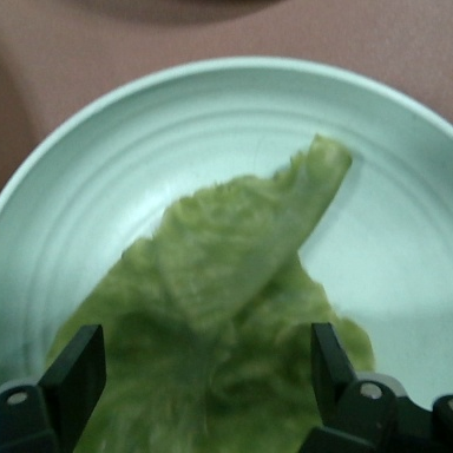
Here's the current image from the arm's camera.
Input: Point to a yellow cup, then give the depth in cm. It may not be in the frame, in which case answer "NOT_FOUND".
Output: NOT_FOUND
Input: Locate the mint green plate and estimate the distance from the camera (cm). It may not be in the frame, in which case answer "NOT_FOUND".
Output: (447, 205), 15.0 centimeters
